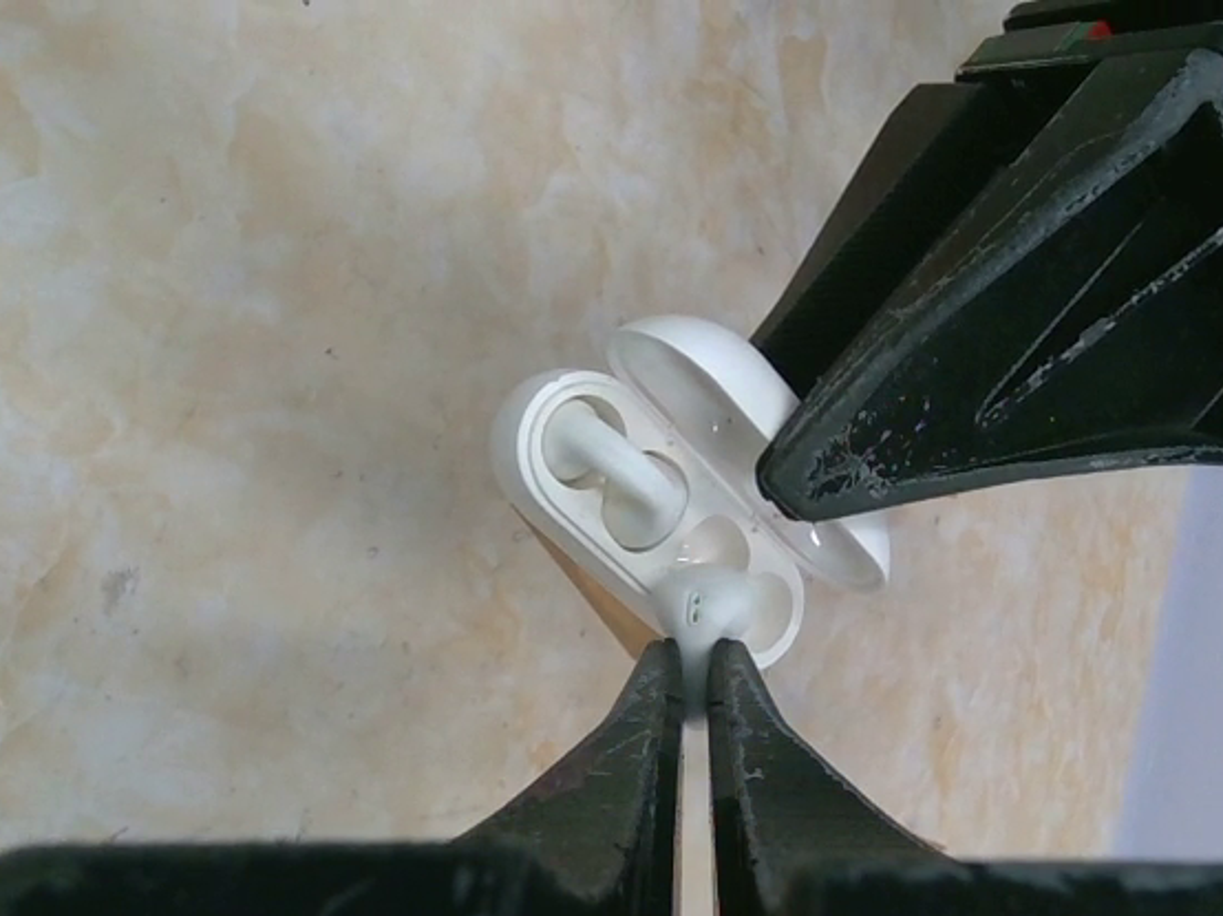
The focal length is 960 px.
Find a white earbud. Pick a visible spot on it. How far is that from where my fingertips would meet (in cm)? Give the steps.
Where the fingertips would meet: at (701, 668), depth ≈ 14.9 cm
White earbud: at (586, 446), depth ≈ 14.3 cm
Ahead = object depth - fingertip depth = 14.3 - 14.9 = -0.6 cm
Right of the fingertips ≈ -1.7 cm
Down from the fingertips ≈ -3.4 cm
Distance = √(ahead² + right² + down²) = √((-0.6)² + (-1.7)² + (-3.4)²) = 3.8 cm
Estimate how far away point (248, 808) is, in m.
0.238
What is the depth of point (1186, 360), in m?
0.158
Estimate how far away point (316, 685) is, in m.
0.247
